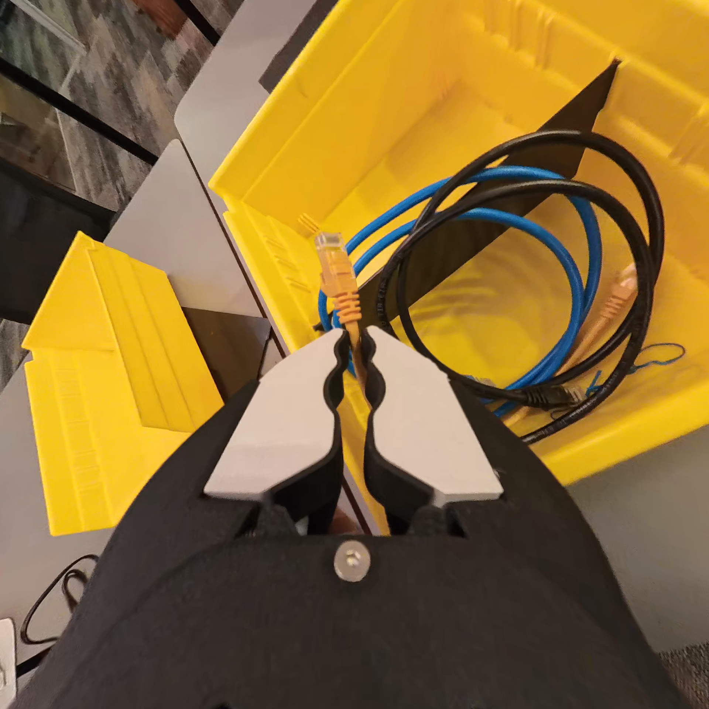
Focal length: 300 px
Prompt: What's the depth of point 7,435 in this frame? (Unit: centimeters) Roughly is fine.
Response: 70

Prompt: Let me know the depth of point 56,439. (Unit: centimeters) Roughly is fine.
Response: 38

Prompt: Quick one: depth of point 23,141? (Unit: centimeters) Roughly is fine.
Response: 248

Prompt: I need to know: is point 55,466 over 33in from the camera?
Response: no

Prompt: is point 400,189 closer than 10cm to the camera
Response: no

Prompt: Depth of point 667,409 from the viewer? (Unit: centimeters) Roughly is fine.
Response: 13

